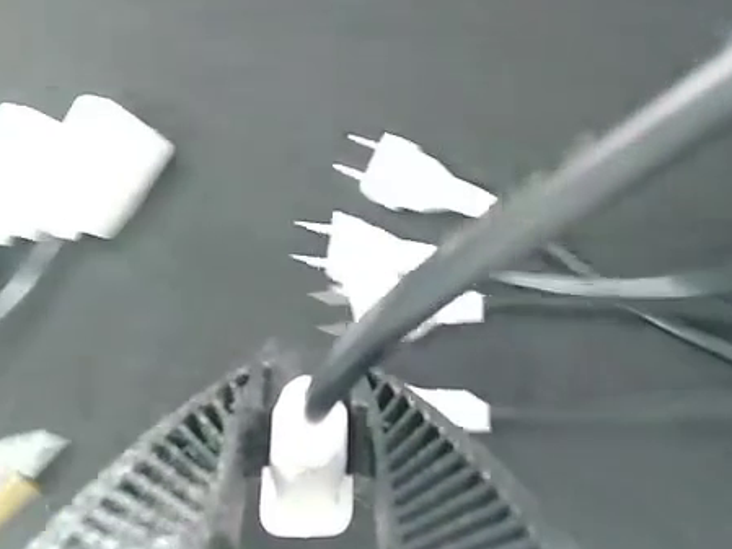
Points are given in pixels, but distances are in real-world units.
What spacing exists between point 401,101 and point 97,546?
0.210 m

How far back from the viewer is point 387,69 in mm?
272

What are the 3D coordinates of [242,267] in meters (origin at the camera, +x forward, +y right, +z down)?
(0.272, -0.046, -0.002)

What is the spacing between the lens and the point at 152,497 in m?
0.095

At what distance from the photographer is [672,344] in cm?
23.1

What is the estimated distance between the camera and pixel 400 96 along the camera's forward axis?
0.269 metres

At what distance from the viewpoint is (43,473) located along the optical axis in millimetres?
273

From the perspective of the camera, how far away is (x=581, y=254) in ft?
0.799

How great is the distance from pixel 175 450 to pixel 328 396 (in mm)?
23

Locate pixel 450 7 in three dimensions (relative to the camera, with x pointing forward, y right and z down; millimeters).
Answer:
(271, 31, -97)

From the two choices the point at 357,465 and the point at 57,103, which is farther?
the point at 57,103

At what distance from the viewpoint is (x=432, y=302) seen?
0.087 meters

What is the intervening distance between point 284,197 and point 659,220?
0.131 metres

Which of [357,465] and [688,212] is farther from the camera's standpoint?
[688,212]

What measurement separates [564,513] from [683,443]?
0.139 feet

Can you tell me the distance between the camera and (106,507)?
94 millimetres

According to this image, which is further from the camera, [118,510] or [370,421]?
[370,421]

